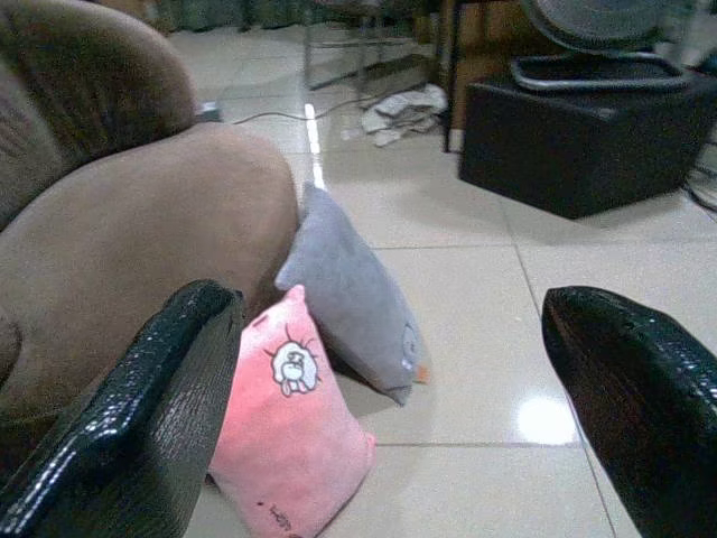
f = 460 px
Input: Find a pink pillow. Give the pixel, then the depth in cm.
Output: 292,430, 59.1 centimeters
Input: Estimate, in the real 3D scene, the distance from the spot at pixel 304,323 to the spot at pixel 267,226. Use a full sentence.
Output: The vector from the spot at pixel 304,323 to the spot at pixel 267,226 has a length of 18.0 centimeters.
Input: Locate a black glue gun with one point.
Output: I can't see the black glue gun here.
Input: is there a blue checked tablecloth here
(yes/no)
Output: no
